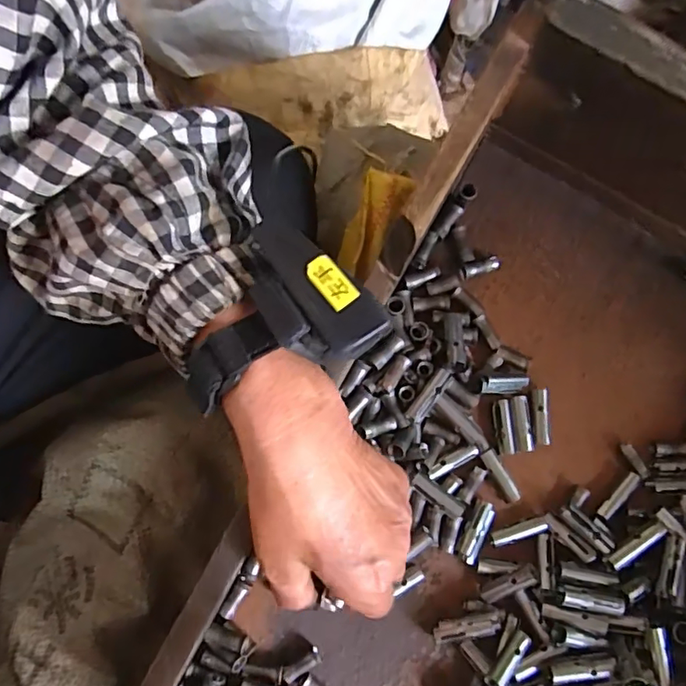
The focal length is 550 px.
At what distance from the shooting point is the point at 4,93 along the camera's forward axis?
24.5cm

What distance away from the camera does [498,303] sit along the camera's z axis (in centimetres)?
38.6

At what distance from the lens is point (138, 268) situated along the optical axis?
0.252m

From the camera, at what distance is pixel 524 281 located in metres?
0.390

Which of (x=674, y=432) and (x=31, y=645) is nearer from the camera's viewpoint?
(x=31, y=645)

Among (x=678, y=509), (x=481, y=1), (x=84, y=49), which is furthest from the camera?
(x=481, y=1)

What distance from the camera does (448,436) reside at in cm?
35.0

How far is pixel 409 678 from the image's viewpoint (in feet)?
1.055

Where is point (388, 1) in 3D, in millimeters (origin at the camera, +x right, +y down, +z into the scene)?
(45, -334, 605)

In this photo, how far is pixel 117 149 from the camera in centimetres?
25.0

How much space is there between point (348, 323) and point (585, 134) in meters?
0.221

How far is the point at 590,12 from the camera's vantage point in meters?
0.310

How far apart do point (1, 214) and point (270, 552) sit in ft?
0.644

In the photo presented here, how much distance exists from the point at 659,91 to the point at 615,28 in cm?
4.0

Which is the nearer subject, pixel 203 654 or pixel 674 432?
pixel 203 654

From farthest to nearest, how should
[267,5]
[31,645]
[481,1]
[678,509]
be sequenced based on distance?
1. [481,1]
2. [267,5]
3. [678,509]
4. [31,645]

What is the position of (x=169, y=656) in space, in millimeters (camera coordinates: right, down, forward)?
(-92, 167, 266)

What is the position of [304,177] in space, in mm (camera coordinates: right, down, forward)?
(-26, -106, 385)

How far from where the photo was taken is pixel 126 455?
337mm

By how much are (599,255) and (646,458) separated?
0.467 ft

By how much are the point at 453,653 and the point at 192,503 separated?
194mm

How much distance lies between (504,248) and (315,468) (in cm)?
23.0

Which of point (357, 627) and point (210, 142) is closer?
point (210, 142)
